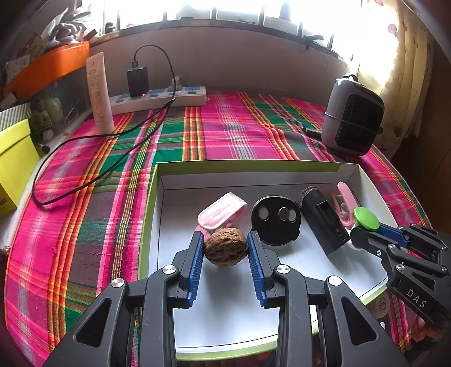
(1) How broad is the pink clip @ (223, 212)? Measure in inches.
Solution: around 0.8 inches
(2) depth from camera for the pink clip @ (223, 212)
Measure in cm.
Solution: around 12.9 centimetres
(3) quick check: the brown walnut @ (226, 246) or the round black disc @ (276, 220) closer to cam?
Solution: the brown walnut
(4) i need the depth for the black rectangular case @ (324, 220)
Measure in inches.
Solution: around 5.4 inches
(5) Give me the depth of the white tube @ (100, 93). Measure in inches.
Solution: around 7.4 inches
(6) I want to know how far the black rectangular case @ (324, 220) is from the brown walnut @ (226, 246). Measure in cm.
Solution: around 9.5 centimetres
